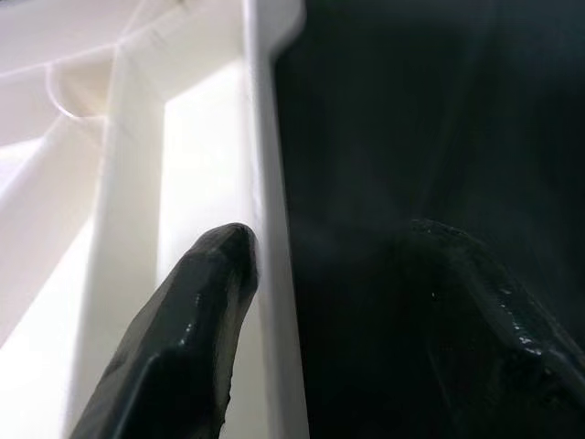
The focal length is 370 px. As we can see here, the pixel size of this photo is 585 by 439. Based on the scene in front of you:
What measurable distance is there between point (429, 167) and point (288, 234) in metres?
0.05

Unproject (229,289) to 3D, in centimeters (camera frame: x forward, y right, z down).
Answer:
(7.3, -1.3, 1.4)

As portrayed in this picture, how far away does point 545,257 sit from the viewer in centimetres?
9.5

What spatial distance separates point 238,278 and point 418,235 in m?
0.04

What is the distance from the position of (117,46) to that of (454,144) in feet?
0.47

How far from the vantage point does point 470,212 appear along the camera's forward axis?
0.351ft

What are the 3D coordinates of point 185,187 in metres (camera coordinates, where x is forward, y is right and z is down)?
(0.149, -0.046, -0.013)

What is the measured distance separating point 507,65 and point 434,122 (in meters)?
0.03

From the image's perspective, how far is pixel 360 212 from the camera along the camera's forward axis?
0.12m

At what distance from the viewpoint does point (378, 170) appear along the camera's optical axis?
12.1 centimetres

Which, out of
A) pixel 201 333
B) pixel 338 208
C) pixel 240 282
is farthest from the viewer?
pixel 338 208

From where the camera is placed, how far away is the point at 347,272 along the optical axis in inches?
4.26

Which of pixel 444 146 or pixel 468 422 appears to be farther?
pixel 444 146

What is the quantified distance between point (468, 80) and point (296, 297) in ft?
0.31

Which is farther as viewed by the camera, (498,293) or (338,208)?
(338,208)

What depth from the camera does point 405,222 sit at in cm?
11.0

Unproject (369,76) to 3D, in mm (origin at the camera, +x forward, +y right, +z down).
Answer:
(139, 27, -54)

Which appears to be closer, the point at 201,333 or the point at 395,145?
the point at 201,333

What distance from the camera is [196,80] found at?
17.0 centimetres

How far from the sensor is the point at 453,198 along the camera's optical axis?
0.11 meters

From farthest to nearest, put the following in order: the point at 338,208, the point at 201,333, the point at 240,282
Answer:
the point at 338,208, the point at 240,282, the point at 201,333

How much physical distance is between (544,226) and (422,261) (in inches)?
1.64

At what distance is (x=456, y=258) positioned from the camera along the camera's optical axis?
0.236 ft
